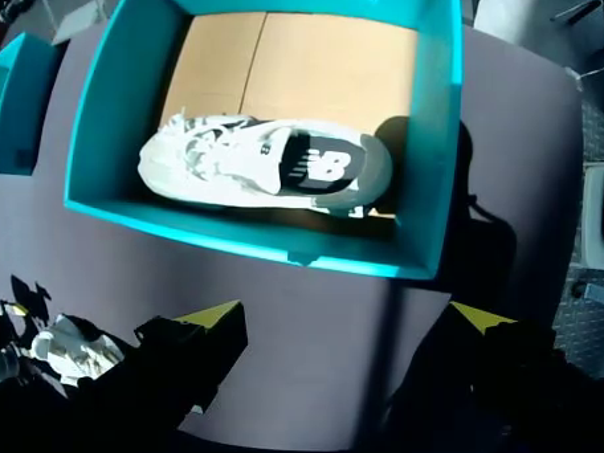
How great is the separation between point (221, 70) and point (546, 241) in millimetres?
523

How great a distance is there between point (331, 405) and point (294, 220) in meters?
0.28

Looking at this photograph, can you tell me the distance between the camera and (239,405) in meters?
0.38

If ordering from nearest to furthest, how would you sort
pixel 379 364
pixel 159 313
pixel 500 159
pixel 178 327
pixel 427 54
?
pixel 178 327 → pixel 427 54 → pixel 500 159 → pixel 379 364 → pixel 159 313

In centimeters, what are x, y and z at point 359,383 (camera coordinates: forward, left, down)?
(34.8, -7.3, 22.6)

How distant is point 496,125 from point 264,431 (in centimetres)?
59.2

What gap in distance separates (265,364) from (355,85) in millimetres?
390

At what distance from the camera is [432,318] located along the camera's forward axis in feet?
1.07

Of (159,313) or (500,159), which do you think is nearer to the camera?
(500,159)

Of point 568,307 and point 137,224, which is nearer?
point 137,224

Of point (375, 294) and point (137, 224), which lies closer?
point (137, 224)

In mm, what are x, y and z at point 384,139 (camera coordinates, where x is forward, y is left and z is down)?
(307, -96, -102)

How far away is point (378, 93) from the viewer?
0.30 metres

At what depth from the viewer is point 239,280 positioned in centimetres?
35.1

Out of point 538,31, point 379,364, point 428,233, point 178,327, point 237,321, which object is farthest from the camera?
point 538,31

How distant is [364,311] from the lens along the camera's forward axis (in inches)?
13.18

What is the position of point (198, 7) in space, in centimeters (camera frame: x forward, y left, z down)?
(29.2, 16.8, -30.7)

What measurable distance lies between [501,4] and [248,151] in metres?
1.73

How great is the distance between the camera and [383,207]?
31.5cm

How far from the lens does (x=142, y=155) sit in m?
0.28

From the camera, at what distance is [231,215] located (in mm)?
339

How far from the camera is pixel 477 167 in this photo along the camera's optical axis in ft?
0.98

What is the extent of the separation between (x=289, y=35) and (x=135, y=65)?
8.27 inches
